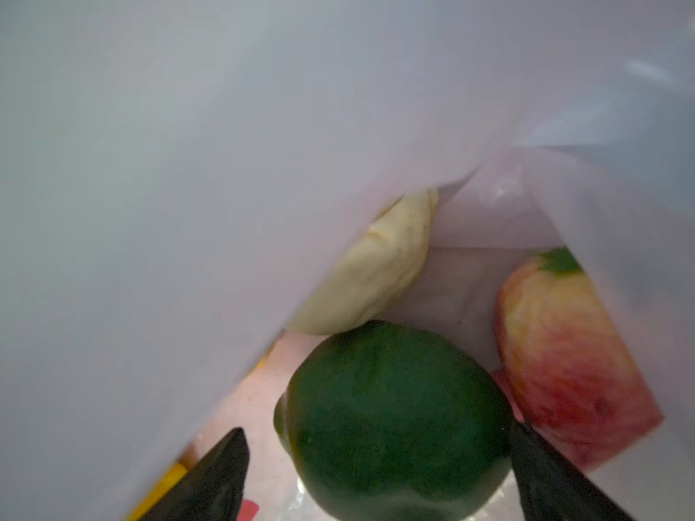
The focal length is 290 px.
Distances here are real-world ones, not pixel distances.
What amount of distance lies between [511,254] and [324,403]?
0.330ft

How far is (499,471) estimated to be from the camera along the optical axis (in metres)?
0.09

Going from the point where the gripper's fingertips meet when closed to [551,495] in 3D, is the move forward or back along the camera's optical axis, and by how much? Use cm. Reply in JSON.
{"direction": "back", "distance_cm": 2.7}

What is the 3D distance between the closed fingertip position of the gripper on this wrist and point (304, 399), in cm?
2.5

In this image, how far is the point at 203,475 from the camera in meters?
0.07

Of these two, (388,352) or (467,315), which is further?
(467,315)

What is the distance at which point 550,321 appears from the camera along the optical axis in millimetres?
86

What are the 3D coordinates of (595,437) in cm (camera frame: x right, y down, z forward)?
(7.5, 5.0, 8.0)

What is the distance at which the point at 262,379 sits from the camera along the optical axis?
0.17m

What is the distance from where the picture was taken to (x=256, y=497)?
16.2 cm

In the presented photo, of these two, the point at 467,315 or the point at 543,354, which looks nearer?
the point at 543,354

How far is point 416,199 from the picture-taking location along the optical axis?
0.332 ft

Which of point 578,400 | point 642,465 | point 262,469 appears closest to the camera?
point 578,400

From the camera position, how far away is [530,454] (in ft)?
0.24

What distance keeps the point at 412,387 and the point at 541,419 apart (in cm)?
4.2

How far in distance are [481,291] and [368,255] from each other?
0.222 feet

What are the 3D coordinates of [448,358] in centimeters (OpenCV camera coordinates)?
(3.4, 3.1, 9.4)

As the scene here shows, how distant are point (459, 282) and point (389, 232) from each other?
5.9 centimetres

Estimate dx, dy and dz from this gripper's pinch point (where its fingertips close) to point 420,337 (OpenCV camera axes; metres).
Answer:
(0.018, -0.028, 0.009)

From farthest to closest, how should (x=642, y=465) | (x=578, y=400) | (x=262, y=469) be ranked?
1. (x=262, y=469)
2. (x=642, y=465)
3. (x=578, y=400)

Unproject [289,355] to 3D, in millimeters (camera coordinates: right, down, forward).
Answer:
(-31, 49, 162)

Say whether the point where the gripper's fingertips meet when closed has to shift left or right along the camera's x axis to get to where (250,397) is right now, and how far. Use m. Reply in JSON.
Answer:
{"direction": "left", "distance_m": 0.062}

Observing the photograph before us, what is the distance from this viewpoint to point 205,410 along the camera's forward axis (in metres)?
0.19

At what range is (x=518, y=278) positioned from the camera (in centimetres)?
9.8

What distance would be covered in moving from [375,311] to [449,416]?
0.131 ft

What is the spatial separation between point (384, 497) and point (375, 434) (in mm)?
16
